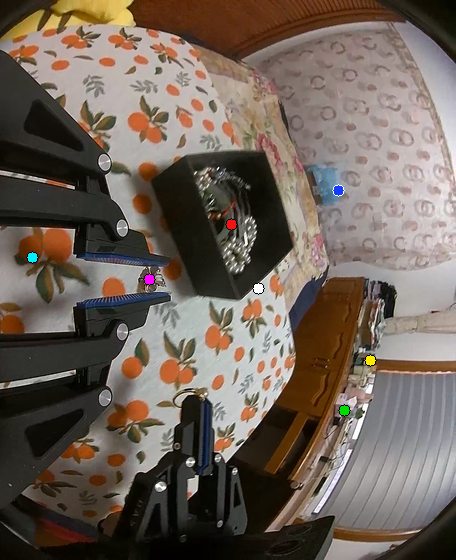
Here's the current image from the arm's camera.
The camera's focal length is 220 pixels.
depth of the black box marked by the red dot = 22.6 cm
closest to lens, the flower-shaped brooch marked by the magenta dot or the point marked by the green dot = The flower-shaped brooch marked by the magenta dot
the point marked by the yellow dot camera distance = 140.5 cm
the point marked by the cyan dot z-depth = 11.3 cm
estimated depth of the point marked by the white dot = 30.2 cm
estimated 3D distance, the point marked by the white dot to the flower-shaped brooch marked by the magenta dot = 20.1 cm
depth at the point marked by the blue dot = 162.8 cm
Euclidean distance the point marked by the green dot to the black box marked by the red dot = 148.5 cm
